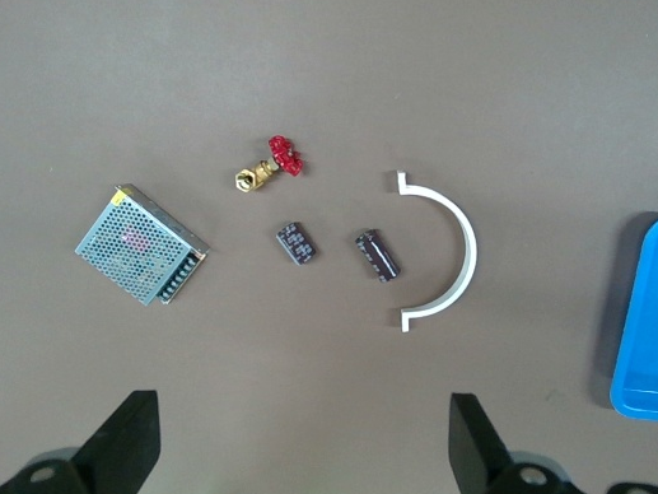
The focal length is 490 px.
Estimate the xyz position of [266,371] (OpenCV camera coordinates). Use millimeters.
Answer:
(-83, 165, 664)

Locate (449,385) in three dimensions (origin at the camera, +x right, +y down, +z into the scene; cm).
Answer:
(16.1, 18.3, 65.7)

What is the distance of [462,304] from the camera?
0.630 meters

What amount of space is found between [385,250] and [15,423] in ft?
1.877

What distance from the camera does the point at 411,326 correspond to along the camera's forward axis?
640 millimetres

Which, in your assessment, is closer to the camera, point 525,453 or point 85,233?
point 85,233

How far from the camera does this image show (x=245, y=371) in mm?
665

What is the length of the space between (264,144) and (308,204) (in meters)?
0.090

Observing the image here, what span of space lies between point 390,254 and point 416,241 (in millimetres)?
37

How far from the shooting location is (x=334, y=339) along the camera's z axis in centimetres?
64.9

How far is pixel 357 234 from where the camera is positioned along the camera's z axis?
615 millimetres

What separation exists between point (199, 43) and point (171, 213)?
0.206 meters

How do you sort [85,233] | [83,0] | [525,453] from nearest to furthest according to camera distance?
[83,0], [85,233], [525,453]

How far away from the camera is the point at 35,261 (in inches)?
25.27

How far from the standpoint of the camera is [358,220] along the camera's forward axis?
61.1 centimetres

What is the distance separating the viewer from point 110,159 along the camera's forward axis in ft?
1.991

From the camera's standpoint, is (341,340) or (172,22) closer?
(172,22)

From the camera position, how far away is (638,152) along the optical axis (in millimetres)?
576

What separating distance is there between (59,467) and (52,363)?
0.658 metres

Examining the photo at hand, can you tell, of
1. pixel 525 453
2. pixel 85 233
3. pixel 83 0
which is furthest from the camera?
pixel 525 453

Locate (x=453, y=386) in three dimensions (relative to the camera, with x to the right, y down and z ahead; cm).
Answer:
(16.6, 18.5, 65.7)

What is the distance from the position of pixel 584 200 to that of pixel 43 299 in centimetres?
70.2

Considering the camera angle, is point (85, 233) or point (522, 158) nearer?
point (522, 158)
